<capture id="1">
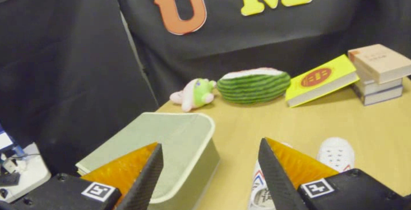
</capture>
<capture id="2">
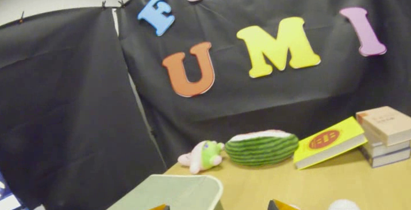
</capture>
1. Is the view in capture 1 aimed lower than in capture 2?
yes
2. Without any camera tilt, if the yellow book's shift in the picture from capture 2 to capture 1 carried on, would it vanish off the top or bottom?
top
